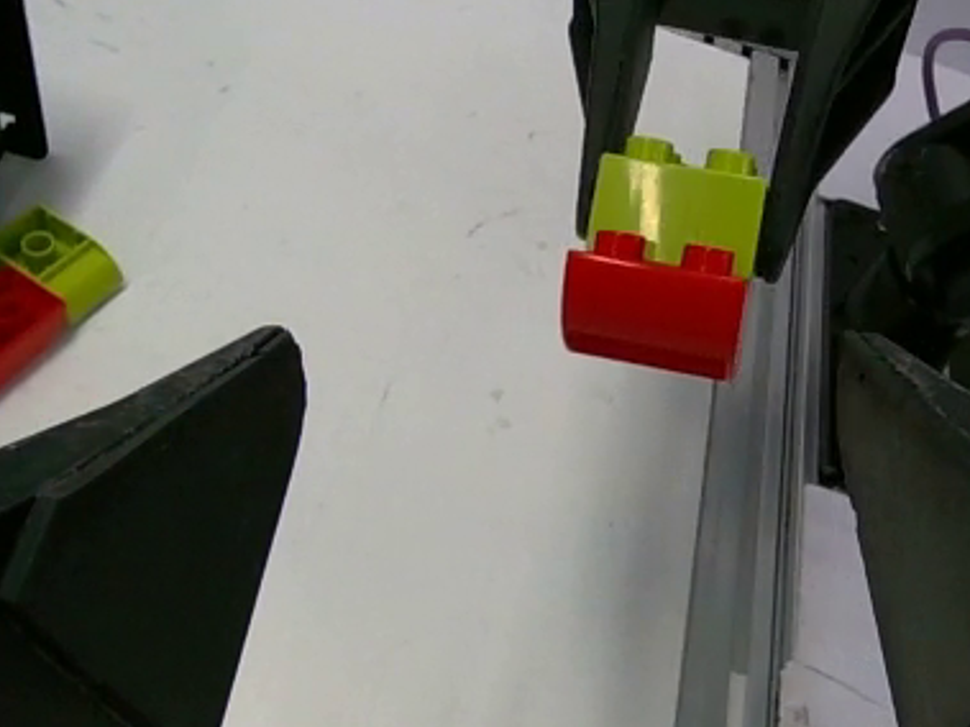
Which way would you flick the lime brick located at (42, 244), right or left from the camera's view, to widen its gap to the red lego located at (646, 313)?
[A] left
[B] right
[A]
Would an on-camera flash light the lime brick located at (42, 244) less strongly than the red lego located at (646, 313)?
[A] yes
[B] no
[A]
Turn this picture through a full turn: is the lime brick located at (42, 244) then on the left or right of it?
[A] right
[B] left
[B]
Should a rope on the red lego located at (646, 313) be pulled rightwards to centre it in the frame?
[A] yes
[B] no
[B]
